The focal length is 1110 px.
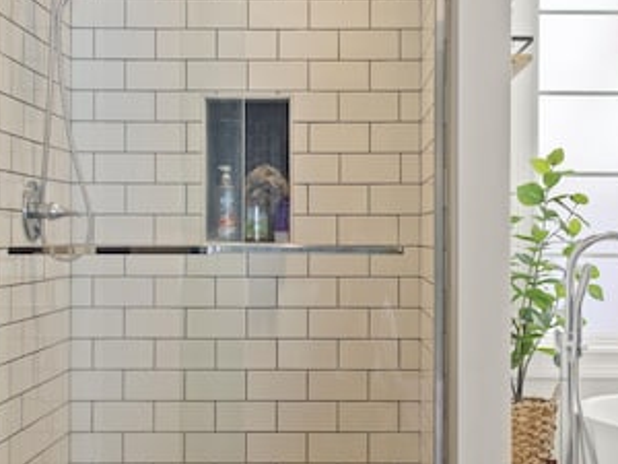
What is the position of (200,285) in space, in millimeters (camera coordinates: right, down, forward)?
(-254, 126, 2639)

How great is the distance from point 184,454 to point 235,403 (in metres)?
0.17

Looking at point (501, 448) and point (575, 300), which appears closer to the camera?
point (501, 448)

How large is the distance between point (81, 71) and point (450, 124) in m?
0.89

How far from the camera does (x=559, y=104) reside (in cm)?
389

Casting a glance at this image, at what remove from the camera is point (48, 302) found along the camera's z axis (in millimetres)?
2652

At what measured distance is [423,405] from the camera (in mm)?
2741

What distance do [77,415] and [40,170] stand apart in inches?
23.0

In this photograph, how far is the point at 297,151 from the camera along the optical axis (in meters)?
2.77

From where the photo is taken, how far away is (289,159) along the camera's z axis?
2765 millimetres

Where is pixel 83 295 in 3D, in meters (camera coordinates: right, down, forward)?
(-0.53, 0.15, 2.64)

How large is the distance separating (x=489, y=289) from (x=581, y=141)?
1612 millimetres

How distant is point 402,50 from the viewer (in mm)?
2815

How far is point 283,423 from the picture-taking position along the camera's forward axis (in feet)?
9.15

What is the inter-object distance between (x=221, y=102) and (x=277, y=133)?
0.54ft

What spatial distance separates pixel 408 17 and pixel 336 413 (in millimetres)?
1019

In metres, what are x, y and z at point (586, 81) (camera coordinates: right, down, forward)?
(0.98, -0.53, 3.89)

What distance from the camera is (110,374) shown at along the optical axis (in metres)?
2.64

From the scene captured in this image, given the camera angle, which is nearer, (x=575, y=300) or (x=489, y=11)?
(x=489, y=11)

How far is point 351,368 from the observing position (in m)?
2.83
